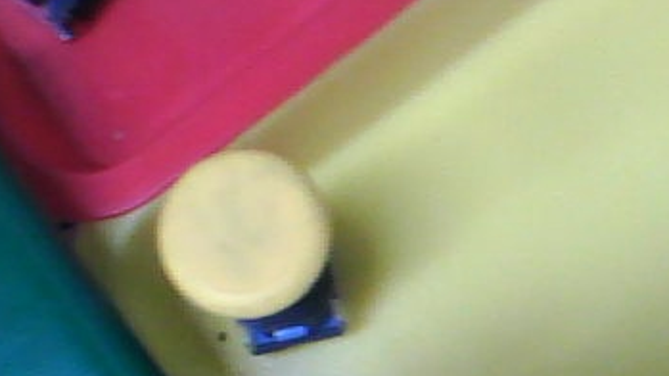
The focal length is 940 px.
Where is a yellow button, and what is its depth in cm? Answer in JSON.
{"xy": [246, 233], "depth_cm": 20.6}
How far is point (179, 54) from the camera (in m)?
0.296
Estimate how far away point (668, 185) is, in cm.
26.3
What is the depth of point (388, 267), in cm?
27.5
